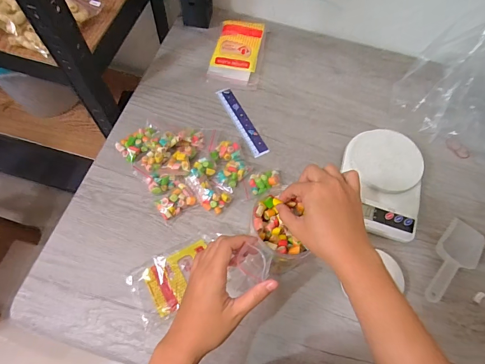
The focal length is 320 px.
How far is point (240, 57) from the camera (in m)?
0.61
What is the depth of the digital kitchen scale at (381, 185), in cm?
51.3
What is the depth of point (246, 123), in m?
0.57
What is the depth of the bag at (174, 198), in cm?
49.3
